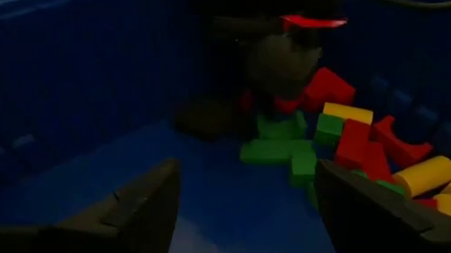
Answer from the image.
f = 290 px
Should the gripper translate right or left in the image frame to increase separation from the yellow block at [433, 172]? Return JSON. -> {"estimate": "left"}
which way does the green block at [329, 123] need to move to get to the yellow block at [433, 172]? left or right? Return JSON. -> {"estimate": "right"}
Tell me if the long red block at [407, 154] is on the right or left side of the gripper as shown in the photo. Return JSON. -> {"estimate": "right"}
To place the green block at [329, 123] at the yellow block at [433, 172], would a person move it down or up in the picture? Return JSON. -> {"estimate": "down"}
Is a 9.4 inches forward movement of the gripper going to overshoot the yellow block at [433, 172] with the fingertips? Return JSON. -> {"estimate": true}
